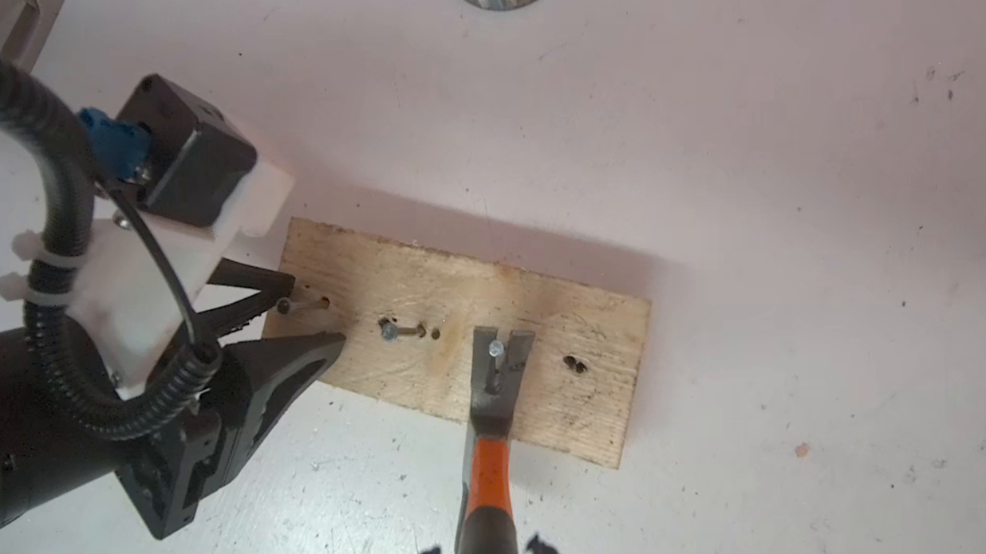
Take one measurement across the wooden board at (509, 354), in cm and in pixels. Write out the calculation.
Real size ~ 18.9 cm
Edge pixels: (288, 300), (636, 386)
Size in pixels = sqrt((636 - 288)**2 + (386 - 300)**2) = 358 px
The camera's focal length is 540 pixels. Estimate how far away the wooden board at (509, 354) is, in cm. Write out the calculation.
Depth = focal length * real size / size in pixels = 540 * 18.9 / 358 = 28.5 cm
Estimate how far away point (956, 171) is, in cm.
28.4
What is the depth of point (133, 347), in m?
0.185
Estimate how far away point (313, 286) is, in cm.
29.7
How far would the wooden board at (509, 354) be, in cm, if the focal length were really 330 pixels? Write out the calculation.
Depth = focal length * real size / size in pixels = 330 * 18.9 / 358 = 17.4 cm
